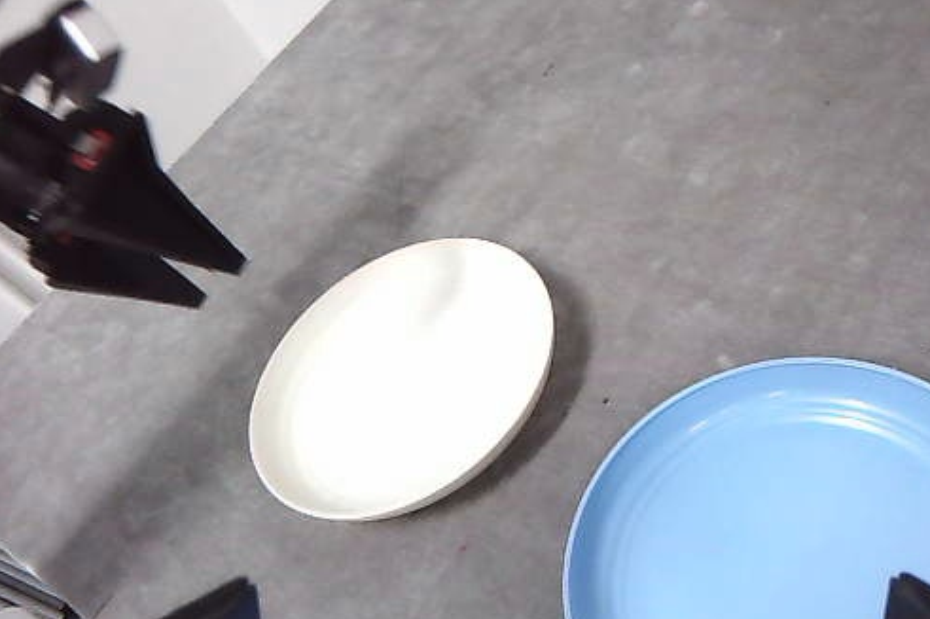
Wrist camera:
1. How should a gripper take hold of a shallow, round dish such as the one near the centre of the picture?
Pinch its rim and keep it level.
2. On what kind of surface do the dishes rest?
On a mottled grey surface.
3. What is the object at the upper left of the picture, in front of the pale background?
It is a black robotic gripper with two pointed jaws.
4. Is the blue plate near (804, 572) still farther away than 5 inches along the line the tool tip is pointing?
yes
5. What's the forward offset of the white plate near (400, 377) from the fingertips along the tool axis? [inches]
15.4
